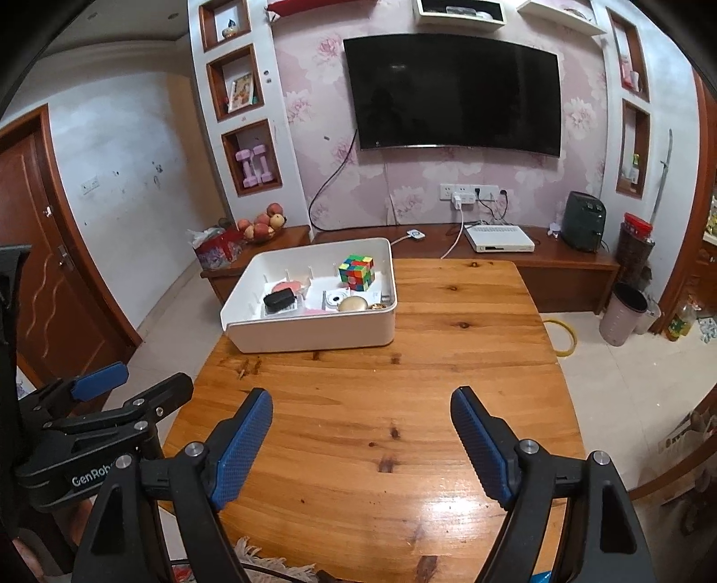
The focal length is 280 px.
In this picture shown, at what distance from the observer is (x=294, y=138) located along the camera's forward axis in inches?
46.95

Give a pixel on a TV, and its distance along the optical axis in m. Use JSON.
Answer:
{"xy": [453, 94], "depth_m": 0.923}

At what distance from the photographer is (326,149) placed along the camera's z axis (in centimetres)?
123.2

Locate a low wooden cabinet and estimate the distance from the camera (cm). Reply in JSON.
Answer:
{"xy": [567, 260], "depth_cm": 108.6}

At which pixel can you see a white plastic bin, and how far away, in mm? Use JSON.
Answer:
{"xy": [314, 332], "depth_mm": 440}

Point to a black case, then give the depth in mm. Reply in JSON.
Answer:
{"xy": [278, 299], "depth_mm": 510}

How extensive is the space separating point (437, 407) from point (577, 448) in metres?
0.23

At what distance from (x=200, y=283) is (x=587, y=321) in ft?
9.54

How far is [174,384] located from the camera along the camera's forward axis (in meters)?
0.13

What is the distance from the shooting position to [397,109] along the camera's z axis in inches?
39.99

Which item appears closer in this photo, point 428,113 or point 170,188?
point 428,113

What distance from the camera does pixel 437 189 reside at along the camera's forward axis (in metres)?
1.32

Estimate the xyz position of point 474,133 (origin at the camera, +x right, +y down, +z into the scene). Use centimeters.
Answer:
(53.8, -88.3, 104.3)

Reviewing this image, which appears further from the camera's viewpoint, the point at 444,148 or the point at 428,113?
the point at 444,148

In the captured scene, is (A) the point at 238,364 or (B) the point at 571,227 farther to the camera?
(B) the point at 571,227

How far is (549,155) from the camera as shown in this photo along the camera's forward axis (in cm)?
101.8

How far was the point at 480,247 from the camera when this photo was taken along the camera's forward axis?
1.16 metres

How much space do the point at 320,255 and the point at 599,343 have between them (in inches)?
59.48

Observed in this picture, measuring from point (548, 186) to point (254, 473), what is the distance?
1771mm

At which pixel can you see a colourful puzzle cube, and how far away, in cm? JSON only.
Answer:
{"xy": [356, 271], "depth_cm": 55.3}

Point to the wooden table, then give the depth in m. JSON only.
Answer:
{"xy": [381, 426], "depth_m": 0.357}

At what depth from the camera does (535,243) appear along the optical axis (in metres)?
1.22

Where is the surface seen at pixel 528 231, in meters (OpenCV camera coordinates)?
(0.945, -0.489, 1.322)
